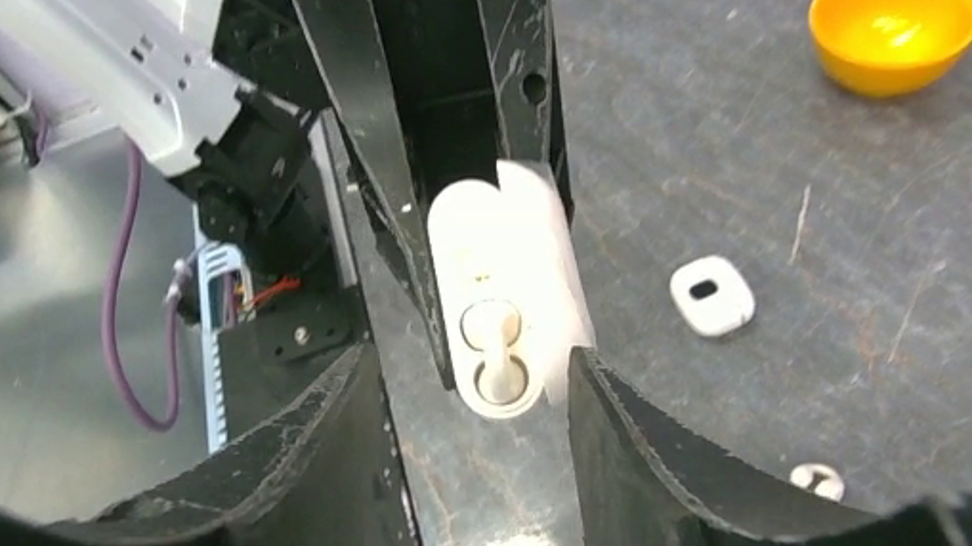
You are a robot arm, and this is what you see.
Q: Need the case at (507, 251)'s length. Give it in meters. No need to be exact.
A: around 0.06 m
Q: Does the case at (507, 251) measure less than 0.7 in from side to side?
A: no
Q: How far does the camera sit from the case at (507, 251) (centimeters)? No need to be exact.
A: Roughly 20 cm.
